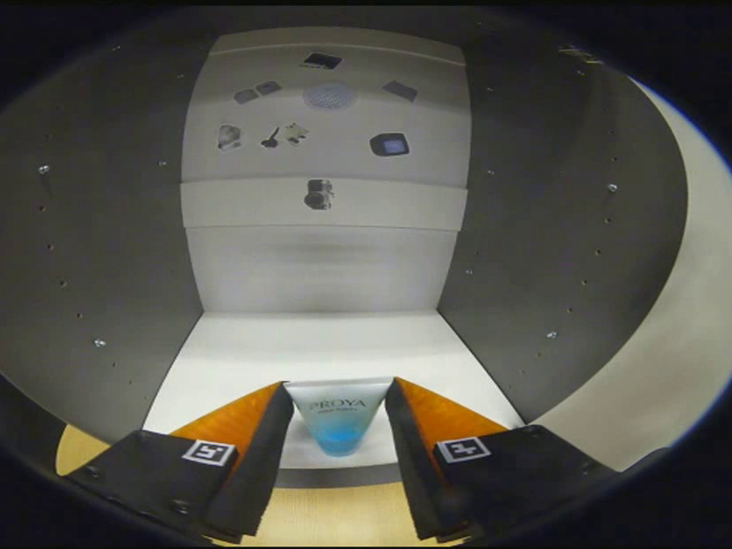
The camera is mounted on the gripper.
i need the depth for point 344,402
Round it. Measured from the camera, point 344,402 is 6 in away.
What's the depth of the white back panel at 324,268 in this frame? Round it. The depth of the white back panel at 324,268 is 16 in.
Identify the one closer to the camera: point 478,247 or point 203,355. Checking point 478,247 against point 203,355, the one with less depth is point 203,355.
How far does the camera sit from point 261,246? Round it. From where the picture was taken, point 261,246 is about 15 in away.
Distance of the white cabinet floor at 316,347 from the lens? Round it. The camera is separated from the white cabinet floor at 316,347 by 14 in.
